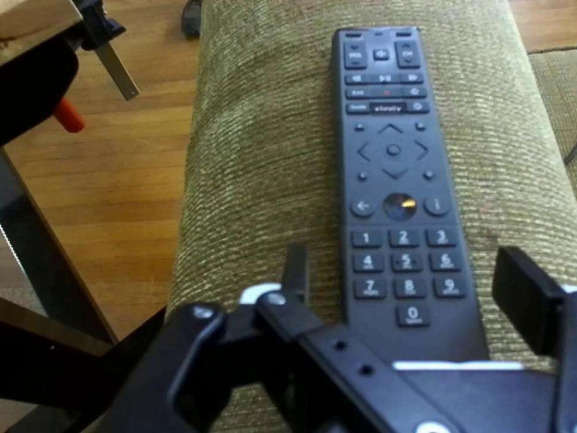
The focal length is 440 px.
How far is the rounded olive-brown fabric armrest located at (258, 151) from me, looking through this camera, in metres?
It's about 0.228 meters away.

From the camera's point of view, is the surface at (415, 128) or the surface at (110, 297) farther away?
The surface at (110, 297), I'd say.

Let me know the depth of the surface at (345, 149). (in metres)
0.181 meters.

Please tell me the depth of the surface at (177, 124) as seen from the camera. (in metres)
It's roughly 1.233 meters from the lens.

